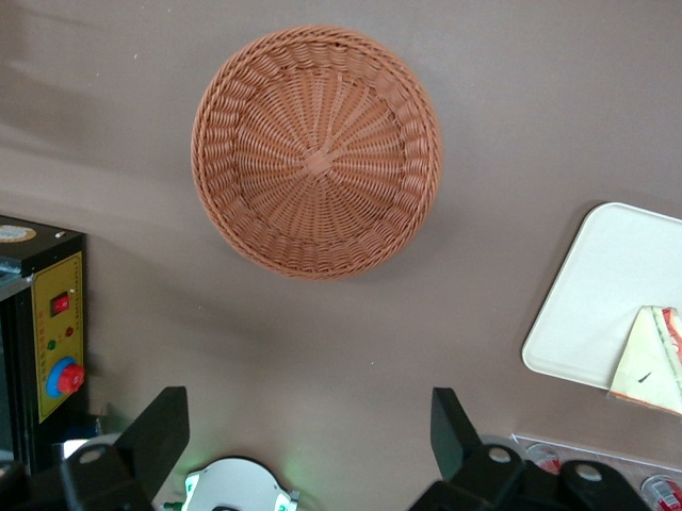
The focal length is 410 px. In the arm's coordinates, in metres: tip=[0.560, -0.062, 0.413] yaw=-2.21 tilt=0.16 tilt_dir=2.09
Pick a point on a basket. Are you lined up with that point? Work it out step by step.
Basket: at (317, 151)
Where the gripper would land: (352, 206)
Gap right in the picture ≈ -0.044 m
Gap up in the picture ≈ 0.071 m
Picture right, in the arm's axes = (cos(yaw), sin(yaw)) = (cos(-2.21), sin(-2.21)) = (-0.597, -0.803)
Picture up, in the arm's axes = (-sin(yaw), cos(yaw)) = (0.803, -0.597)
Move = gap right × picture right + gap up × picture up = -0.044 × (-0.597, -0.803) + 0.071 × (0.803, -0.597) = (0.083, -0.007) m
Goal = tip + move = (0.560, -0.062) + (0.083, -0.007) = (0.643, -0.069) m
Distance to move = √(0.083² + (-0.007)²) = 0.083 m
Lined up (within 0.02 m)? 0.083 ≥ 0.02, so no
